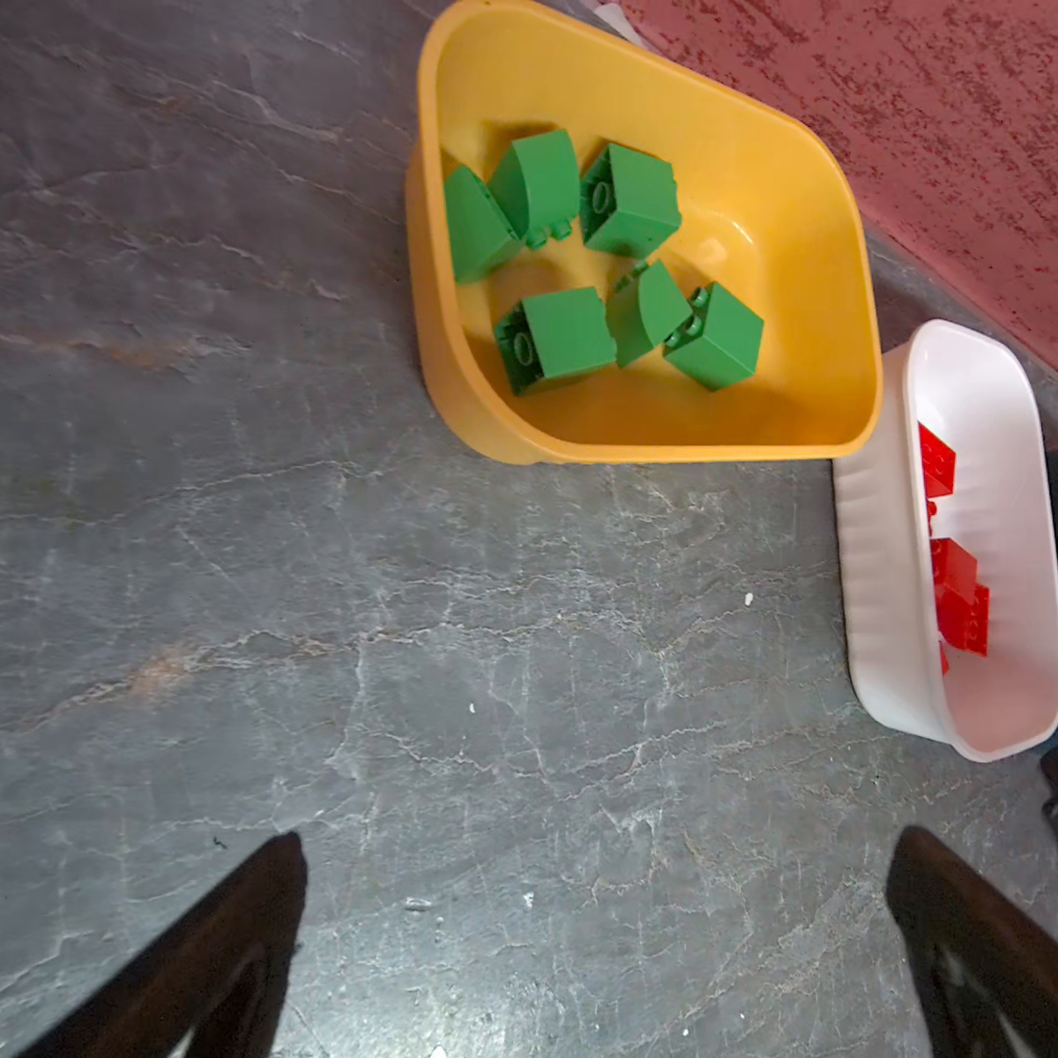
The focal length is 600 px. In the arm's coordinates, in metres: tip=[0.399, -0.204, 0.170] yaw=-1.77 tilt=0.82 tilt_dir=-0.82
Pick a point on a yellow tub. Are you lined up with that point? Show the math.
Yellow tub: at (525, 71)
Going straight down, the gripper lands at: (366, 734)
Error right in the image ≈ 0.035 m
Error up in the image ≈ 0.246 m
Image right, in the arm's axes = (cos(yaw), sin(yaw)) = (cos(-1.77), sin(-1.77)) = (-0.198, -0.980)
Image up, in the arm's axes = (-sin(yaw), cos(yaw)) = (0.980, -0.198)
Move = error right · image right + error up · image up = 0.035 · (-0.198, -0.980) + 0.246 · (0.980, -0.198) = (0.234, -0.083) m
New position = tip + move = (0.399, -0.204) + (0.234, -0.083) = (0.633, -0.287) m
Length of the move = √(0.234² + (-0.083)²) = 0.248 m
Lined up (within 0.02 m)? 0.248 ≥ 0.02, so no
